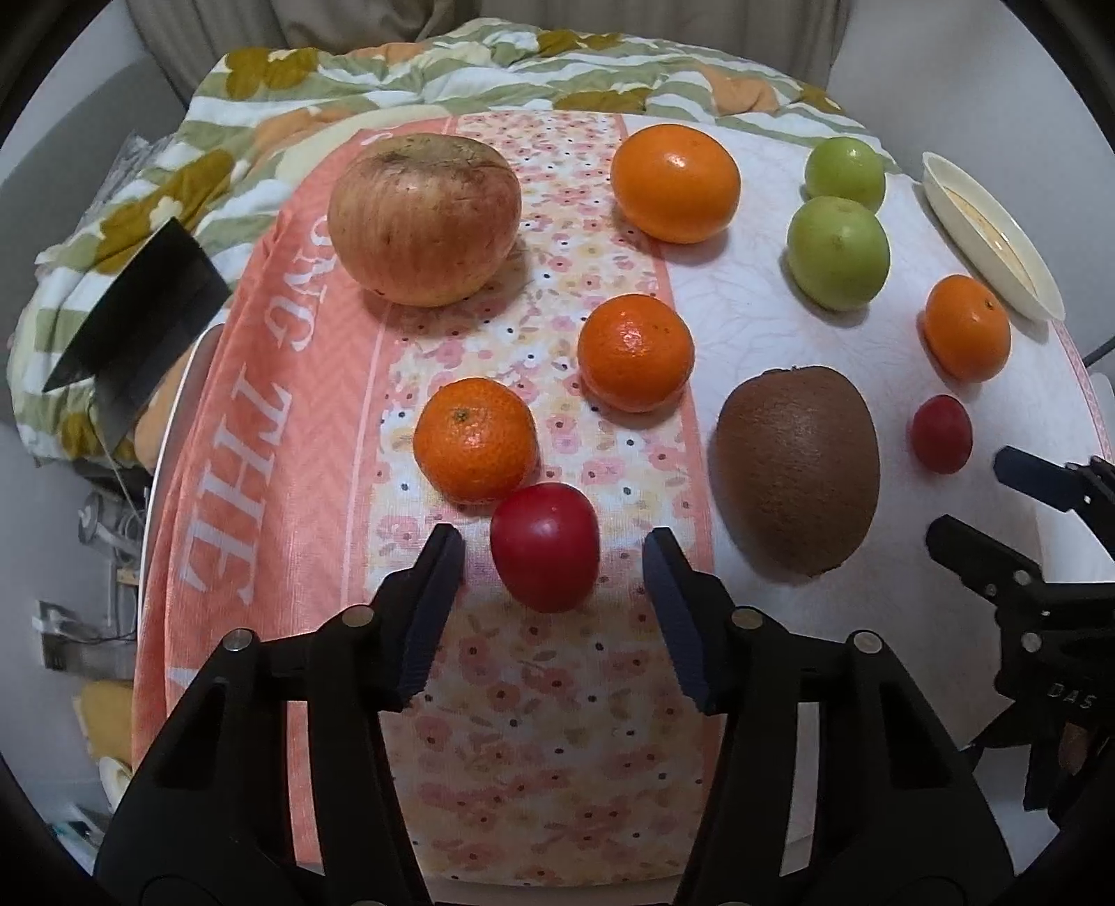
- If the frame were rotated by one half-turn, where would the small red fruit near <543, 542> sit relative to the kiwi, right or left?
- right
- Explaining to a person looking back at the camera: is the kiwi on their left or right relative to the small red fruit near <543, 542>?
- left
